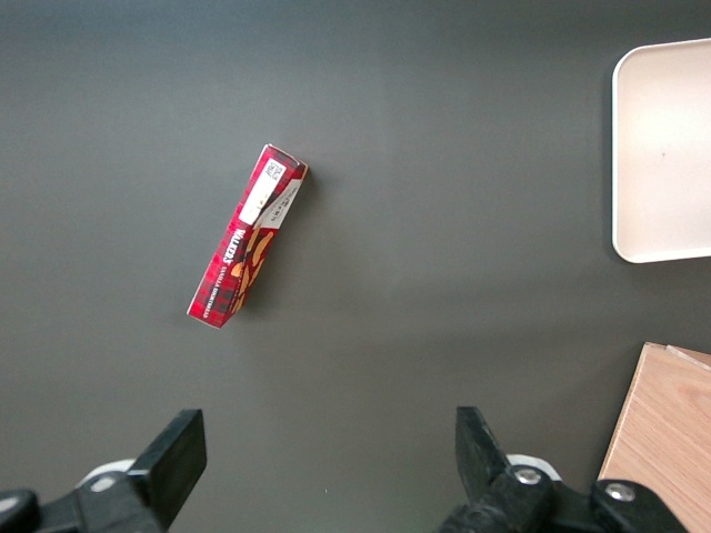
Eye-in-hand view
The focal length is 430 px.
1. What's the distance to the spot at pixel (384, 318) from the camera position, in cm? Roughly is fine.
About 58 centimeters.
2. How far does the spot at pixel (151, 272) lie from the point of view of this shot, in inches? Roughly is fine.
Depth: 22 inches.
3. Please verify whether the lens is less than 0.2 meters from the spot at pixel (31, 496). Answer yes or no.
yes
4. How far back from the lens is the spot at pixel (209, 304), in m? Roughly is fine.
The camera is 0.49 meters from the spot at pixel (209, 304).
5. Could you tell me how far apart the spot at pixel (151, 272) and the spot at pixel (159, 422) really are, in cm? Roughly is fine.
I get 22 centimeters.
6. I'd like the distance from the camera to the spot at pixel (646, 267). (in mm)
Maybe 569 millimeters.
